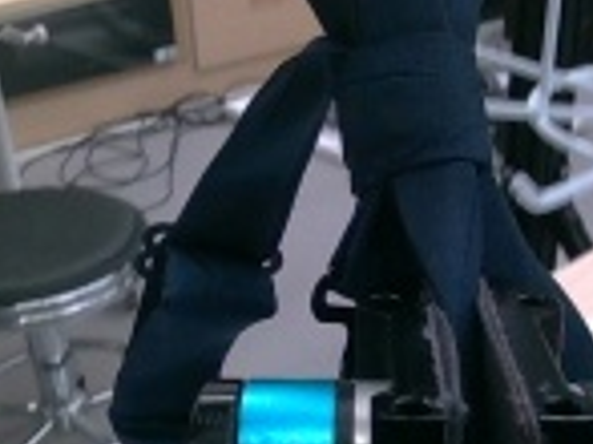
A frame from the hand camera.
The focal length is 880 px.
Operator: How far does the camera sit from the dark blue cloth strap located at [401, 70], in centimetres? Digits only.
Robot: 11
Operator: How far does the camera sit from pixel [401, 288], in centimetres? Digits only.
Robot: 12
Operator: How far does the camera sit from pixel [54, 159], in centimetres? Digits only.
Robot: 259
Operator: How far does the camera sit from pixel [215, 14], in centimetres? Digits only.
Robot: 293
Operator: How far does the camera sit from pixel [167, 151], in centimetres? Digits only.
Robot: 263
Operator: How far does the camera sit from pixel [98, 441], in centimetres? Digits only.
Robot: 132
